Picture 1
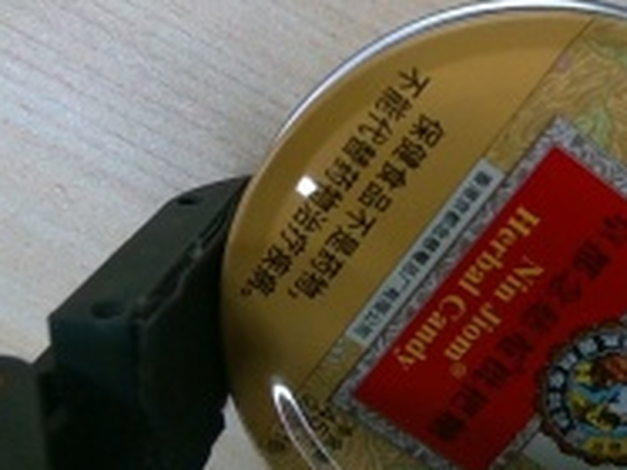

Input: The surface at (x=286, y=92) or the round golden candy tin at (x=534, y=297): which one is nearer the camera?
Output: The round golden candy tin at (x=534, y=297).
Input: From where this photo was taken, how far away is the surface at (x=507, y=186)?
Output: Roughly 6.4 cm.
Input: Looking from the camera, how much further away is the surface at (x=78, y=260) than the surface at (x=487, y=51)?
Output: Roughly 5.0 cm.
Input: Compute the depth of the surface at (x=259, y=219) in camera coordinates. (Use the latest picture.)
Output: Roughly 7.0 cm.
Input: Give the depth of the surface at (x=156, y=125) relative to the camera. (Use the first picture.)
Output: Roughly 10.2 cm.
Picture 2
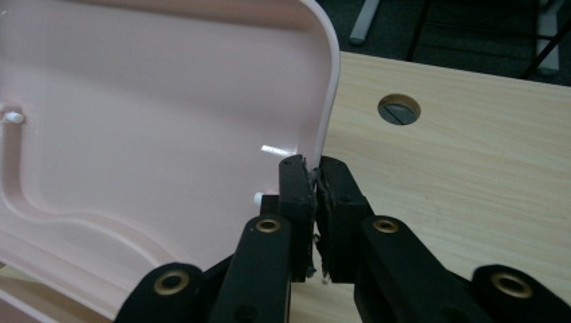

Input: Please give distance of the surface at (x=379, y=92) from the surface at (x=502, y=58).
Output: Roughly 118.5 cm.
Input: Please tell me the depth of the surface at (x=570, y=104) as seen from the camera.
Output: Roughly 32.9 cm.
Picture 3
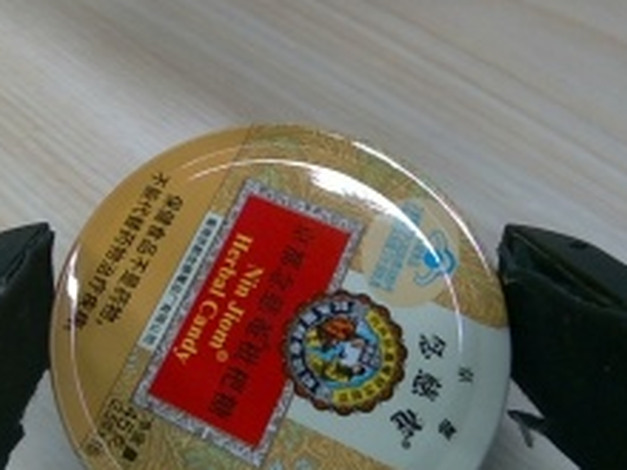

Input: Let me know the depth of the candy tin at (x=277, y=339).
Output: Roughly 9.3 cm.
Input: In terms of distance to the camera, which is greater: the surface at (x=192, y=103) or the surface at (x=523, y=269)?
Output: The surface at (x=192, y=103).
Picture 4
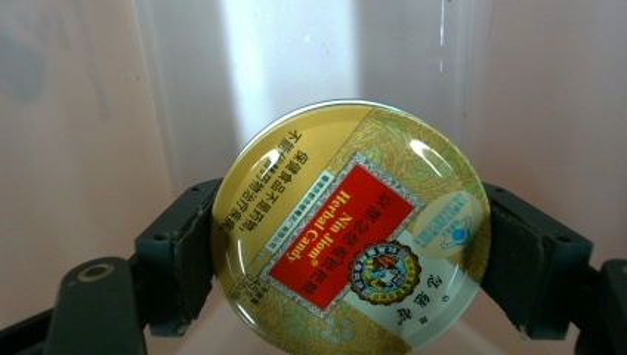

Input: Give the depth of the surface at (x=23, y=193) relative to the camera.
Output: Roughly 15.9 cm.
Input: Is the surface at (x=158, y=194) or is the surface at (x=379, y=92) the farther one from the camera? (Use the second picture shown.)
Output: The surface at (x=379, y=92).
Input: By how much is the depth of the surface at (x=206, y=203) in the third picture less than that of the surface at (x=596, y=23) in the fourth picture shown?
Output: 4.1 cm.
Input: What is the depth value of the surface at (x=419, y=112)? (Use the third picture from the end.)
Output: Roughly 34.8 cm.
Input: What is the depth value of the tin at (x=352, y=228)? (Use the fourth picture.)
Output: Roughly 7.0 cm.
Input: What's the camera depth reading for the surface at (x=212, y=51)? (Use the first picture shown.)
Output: Roughly 9.8 cm.
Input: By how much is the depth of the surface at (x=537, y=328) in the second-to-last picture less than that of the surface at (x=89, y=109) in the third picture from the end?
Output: 10.5 cm.
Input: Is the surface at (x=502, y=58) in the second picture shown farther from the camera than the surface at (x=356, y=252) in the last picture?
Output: Yep.
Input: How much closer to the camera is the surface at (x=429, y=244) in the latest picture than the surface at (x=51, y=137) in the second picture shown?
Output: 12.3 cm.
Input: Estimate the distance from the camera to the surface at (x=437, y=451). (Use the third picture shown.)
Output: Roughly 8.8 cm.
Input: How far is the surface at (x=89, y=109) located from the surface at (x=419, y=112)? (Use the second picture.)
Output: Roughly 32.9 cm.
